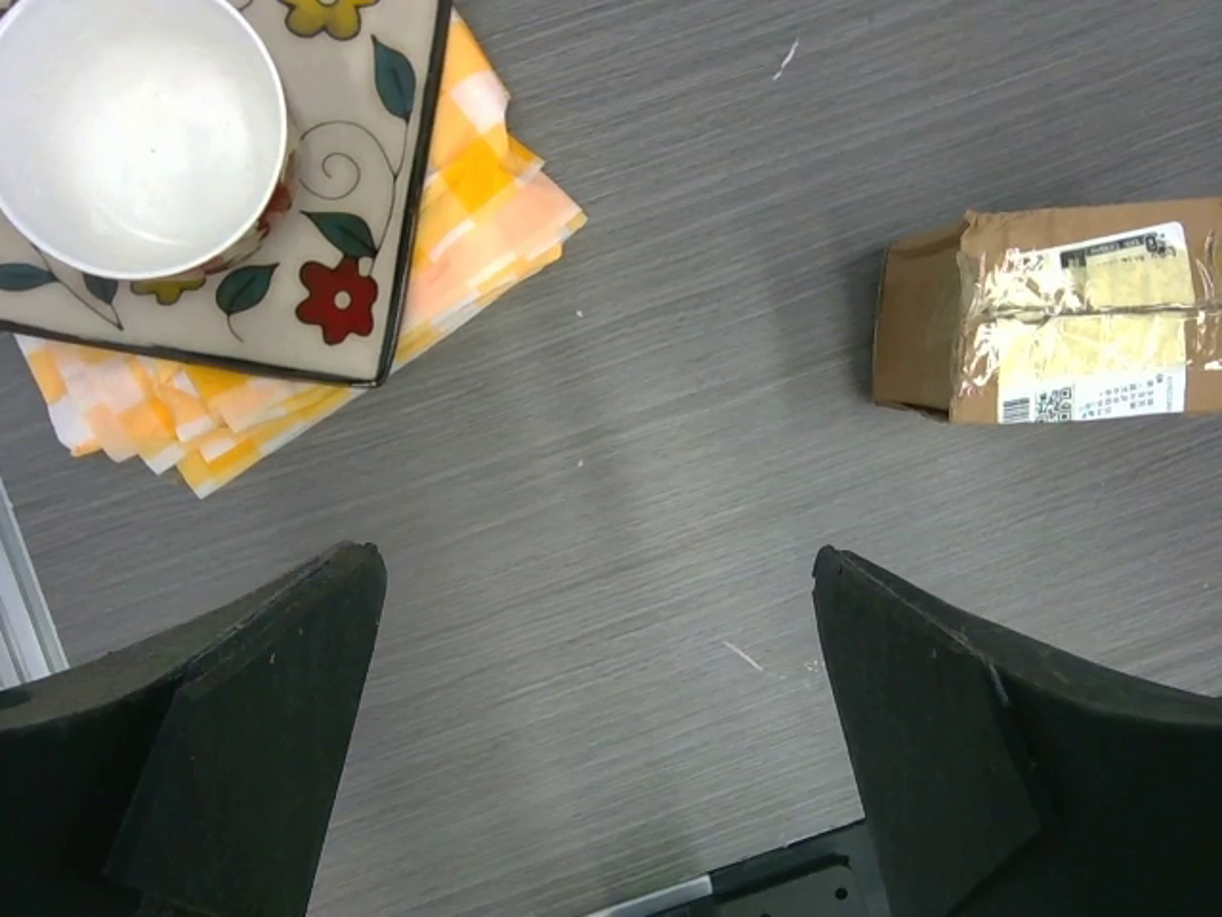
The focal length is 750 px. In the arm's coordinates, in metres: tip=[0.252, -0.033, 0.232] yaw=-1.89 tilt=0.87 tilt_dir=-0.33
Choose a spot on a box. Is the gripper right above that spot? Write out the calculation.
Box: pixel (1072, 314)
Where the gripper would land: (592, 498)
Error right in the picture ≈ 0.176 m
Error up in the picture ≈ 0.073 m
Picture right, in the arm's axes = (cos(yaw), sin(yaw)) = (cos(-1.89), sin(-1.89)) = (-0.314, -0.949)
Picture up, in the arm's axes = (-sin(yaw), cos(yaw)) = (0.949, -0.314)
Move = error right × picture right + error up × picture up = 0.176 × (-0.314, -0.949) + 0.073 × (0.949, -0.314) = (0.014, -0.190) m
New position = tip + move = (0.252, -0.033) + (0.014, -0.190) = (0.266, -0.223) m
Distance to move = √(0.014² + (-0.190)²) = 0.191 m
Lined up (within 0.02 m)? 0.191 ≥ 0.02, so no
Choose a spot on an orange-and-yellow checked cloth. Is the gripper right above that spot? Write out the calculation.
Orange-and-yellow checked cloth: pixel (499, 220)
Where the gripper would land: (592, 498)
Error right in the picture ≈ -0.043 m
Error up in the picture ≈ 0.126 m
Picture right, in the arm's axes = (cos(yaw), sin(yaw)) = (cos(-1.89), sin(-1.89)) = (-0.314, -0.949)
Picture up, in the arm's axes = (-sin(yaw), cos(yaw)) = (0.949, -0.314)
Move = error right × picture right + error up × picture up = -0.043 × (-0.314, -0.949) + 0.126 × (0.949, -0.314) = (0.133, 0.001) m
New position = tip + move = (0.252, -0.033) + (0.133, 0.001) = (0.385, -0.032) m
Distance to move = √(0.133² + 0.001²) = 0.133 m
Lined up (within 0.02 m)? 0.133 ≥ 0.02, so no
